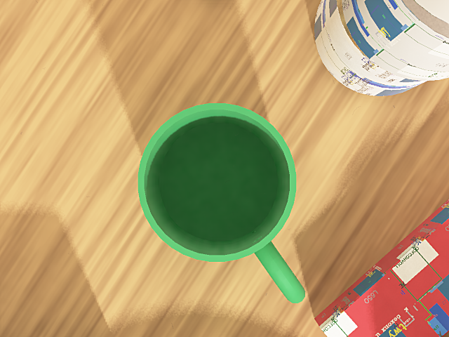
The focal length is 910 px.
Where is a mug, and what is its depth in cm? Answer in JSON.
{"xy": [221, 188], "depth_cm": 51.2}
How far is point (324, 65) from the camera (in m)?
0.517
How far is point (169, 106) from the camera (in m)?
0.517
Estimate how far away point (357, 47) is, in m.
0.411
